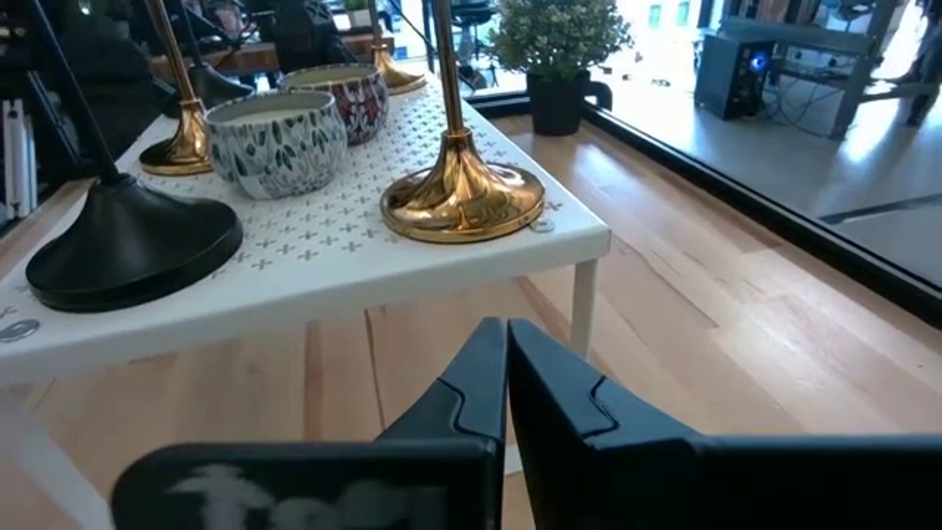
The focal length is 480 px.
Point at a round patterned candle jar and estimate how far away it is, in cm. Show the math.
Location: (275, 131)
Opposite edges: (211, 154), (347, 135)
Apparent size = sqrt((347 - 211)**2 + (154 - 135)**2) = 137 px
Real size ~ 5.7 cm
Depth = focal length * real size / apparent size = 480 * 5.7 / 137 = 20.0 cm
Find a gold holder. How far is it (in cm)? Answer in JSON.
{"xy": [174, 156], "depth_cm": 25.7}
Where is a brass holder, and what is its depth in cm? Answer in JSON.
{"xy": [465, 200], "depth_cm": 17.4}
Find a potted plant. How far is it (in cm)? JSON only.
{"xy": [557, 36], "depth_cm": 55.5}
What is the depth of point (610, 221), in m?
0.459
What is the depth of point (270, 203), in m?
0.207
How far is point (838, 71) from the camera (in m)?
2.845
